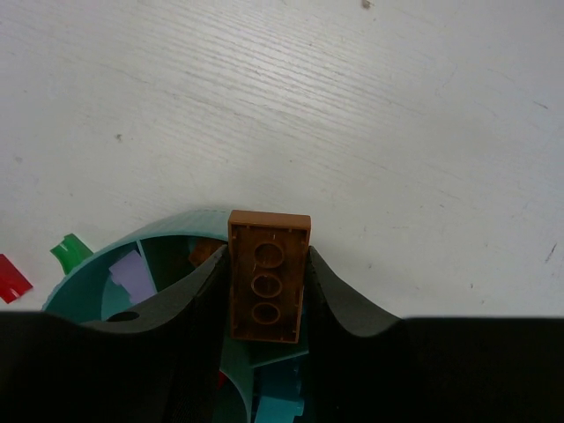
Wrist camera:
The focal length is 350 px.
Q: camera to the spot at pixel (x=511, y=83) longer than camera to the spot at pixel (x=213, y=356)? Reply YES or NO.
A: YES
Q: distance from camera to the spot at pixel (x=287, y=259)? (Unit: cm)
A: 13.7 cm
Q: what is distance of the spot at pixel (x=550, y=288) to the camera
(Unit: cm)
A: 26.8 cm
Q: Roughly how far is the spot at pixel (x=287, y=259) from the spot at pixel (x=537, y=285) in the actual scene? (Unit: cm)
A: 23.8 cm
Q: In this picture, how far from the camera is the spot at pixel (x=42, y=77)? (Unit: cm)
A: 22.5 cm
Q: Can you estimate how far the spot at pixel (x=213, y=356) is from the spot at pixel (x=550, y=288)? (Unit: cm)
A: 28.1 cm
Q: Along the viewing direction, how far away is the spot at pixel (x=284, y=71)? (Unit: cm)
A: 23.2 cm
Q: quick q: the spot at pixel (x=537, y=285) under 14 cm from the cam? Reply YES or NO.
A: NO
